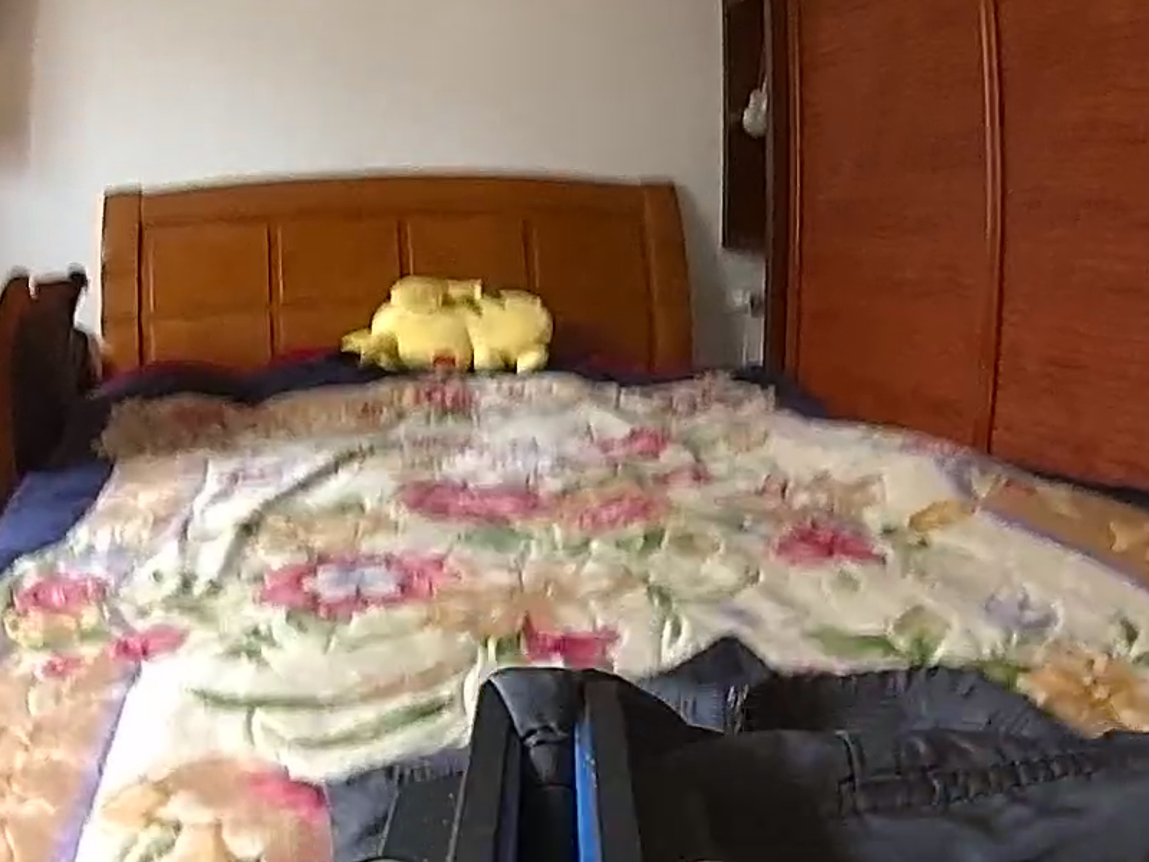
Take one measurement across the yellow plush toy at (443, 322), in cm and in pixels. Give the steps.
Actual size ~ 39.2 cm
Edges: (373, 321), (551, 325)
Apparent size = sqrt((551 - 373)**2 + (325 - 321)**2) = 178 px
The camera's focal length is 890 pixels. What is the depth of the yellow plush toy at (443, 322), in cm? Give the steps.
Depth = focal length * actual size / apparent size = 890 * 39.2 / 178 = 196.0 cm
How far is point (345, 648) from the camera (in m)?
0.739
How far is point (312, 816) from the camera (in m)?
0.502
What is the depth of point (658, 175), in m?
2.244
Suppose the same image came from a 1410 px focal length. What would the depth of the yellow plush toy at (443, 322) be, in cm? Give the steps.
Depth = focal length * actual size / apparent size = 1410 * 39.2 / 178 = 310.5 cm
